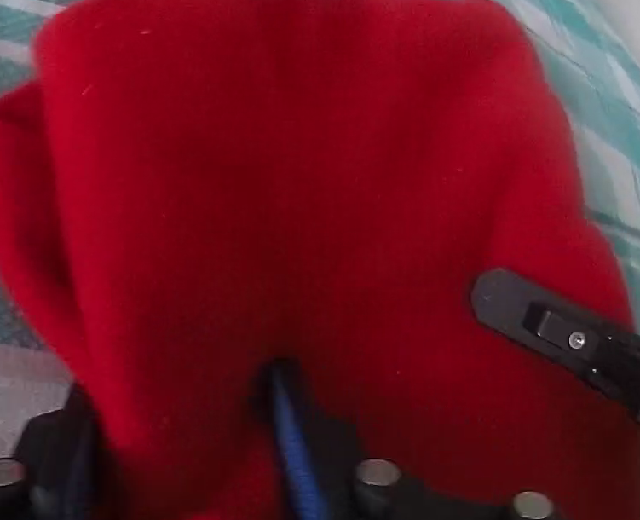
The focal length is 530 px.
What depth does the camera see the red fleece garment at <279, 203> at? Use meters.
0.118

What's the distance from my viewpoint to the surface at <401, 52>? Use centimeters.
15.6

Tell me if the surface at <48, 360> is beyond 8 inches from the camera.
no

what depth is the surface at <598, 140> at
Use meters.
0.328

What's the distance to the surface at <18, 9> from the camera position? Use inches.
4.3

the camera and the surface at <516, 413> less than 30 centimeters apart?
yes

